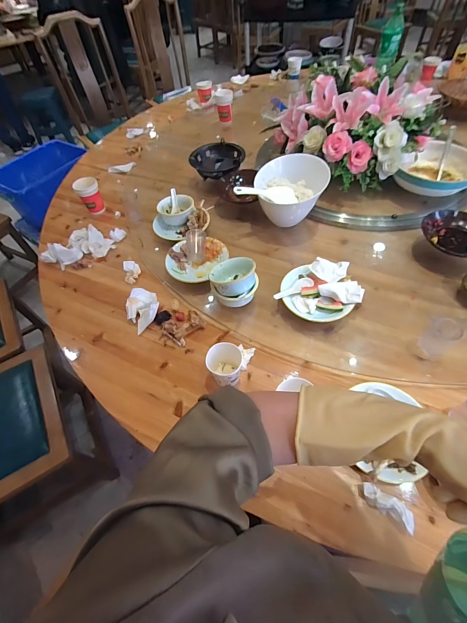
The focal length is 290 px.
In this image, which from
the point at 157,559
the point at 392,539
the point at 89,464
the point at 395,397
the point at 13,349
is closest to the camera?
the point at 157,559

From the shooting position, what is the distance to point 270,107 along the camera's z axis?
4.390 feet

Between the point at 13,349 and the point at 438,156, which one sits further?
the point at 13,349

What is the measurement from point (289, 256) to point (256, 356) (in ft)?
1.141

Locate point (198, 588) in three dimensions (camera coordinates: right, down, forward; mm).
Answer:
(-18, 145, 149)

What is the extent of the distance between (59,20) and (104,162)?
50.73 inches

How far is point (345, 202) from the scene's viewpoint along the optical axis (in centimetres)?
98.3

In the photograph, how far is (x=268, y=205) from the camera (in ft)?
2.758

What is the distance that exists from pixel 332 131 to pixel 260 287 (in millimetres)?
526

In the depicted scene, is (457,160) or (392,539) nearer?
(392,539)

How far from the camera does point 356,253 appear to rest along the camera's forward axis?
0.836 meters

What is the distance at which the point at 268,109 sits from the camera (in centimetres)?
134.4

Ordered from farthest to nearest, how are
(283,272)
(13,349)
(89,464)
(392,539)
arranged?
(89,464) → (13,349) → (283,272) → (392,539)

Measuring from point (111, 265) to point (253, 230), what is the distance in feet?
1.446

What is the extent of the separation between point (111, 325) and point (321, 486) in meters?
0.580

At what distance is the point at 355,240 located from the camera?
2.841 feet

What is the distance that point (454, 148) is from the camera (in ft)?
3.075

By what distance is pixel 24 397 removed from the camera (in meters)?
0.962

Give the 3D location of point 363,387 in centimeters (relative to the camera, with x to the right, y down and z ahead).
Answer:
(25.9, 15.2, 57.7)

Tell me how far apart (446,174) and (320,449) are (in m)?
1.093

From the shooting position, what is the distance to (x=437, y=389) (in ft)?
1.909

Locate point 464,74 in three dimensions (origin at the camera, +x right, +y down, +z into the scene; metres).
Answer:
(1.088, -1.113, 1.397)

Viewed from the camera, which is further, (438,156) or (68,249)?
(438,156)
